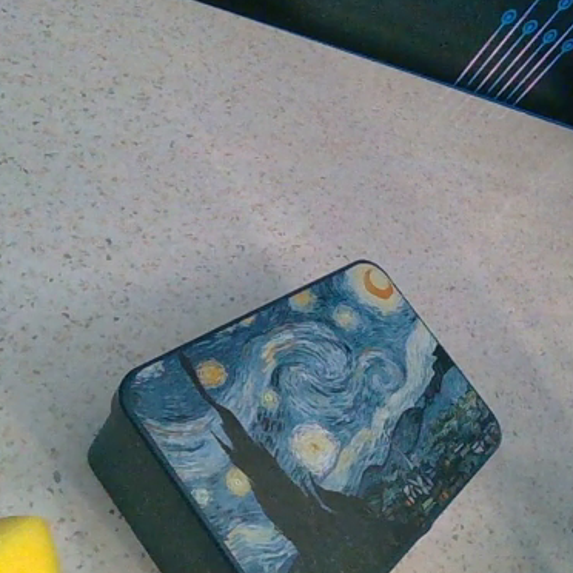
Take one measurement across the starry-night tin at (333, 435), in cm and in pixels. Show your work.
Physical size ≈ 18.2 cm
Edges: (153, 557), (449, 357)
Size in the image = √((449 − 153)² + (557 − 357)²) = 357 px
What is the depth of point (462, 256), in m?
0.533
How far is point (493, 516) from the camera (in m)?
0.399
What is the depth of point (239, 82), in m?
0.492
